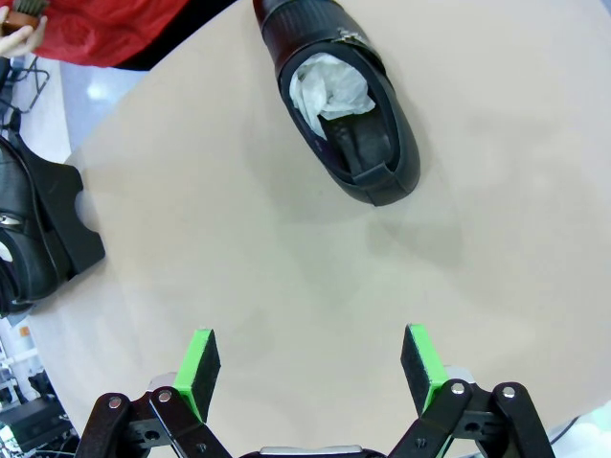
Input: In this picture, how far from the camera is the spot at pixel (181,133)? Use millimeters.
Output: 397 mm.
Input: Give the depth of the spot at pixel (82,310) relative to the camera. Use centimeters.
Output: 52.4 cm.
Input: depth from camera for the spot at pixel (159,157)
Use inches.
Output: 16.3 in.
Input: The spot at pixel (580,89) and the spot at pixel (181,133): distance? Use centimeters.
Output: 44.1 cm.
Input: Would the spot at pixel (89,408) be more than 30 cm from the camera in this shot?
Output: Yes.
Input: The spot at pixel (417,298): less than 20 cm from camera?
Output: No.
